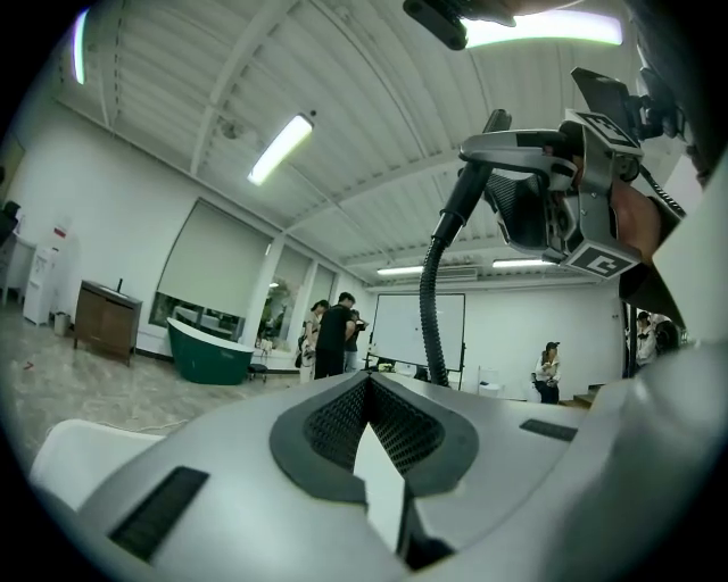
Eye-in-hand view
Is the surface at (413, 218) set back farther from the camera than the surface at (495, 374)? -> No
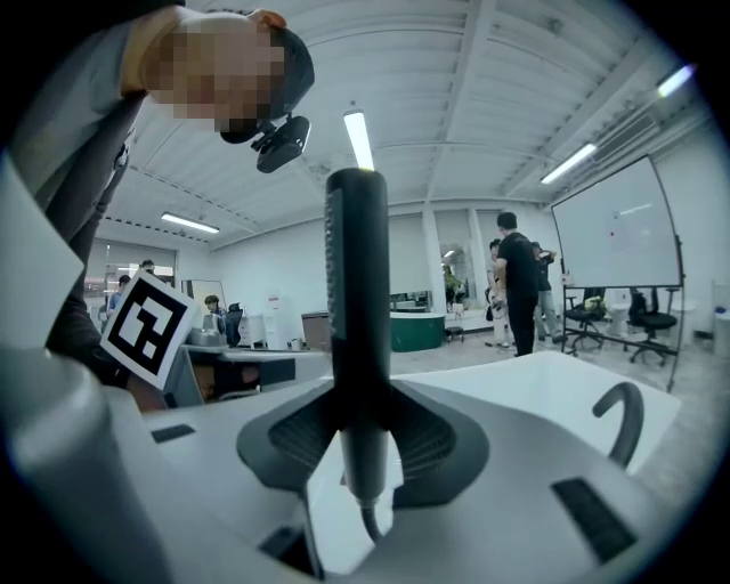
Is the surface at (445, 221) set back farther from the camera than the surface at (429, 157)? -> Yes
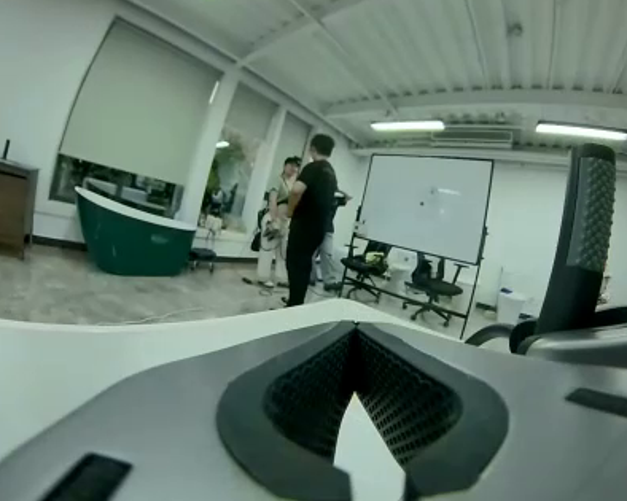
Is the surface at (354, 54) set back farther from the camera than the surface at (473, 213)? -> Yes
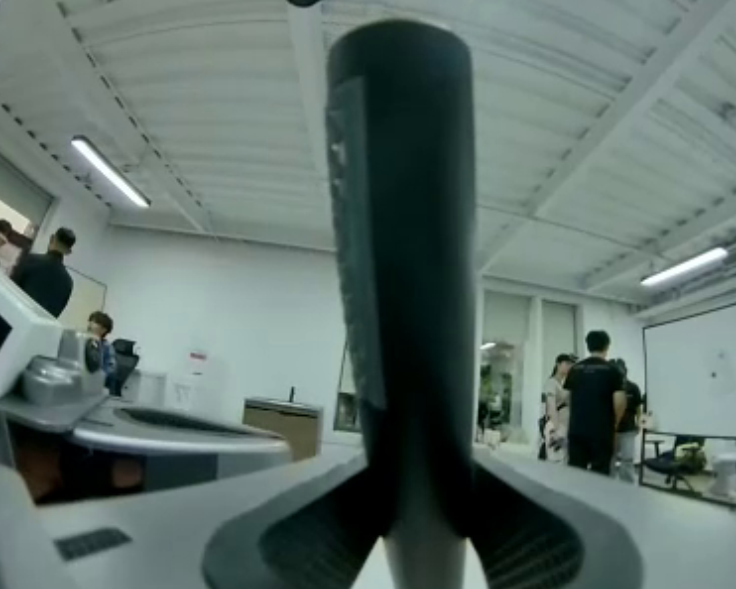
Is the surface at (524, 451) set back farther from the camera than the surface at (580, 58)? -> Yes
